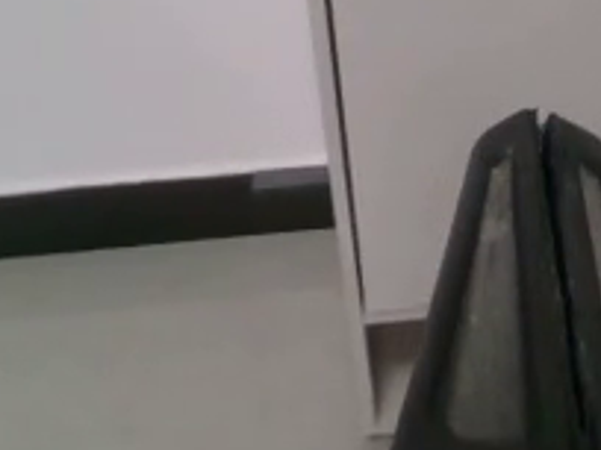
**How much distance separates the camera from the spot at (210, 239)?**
78.2 cm

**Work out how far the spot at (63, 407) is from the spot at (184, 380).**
8.2 cm

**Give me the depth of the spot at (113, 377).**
70.7 cm

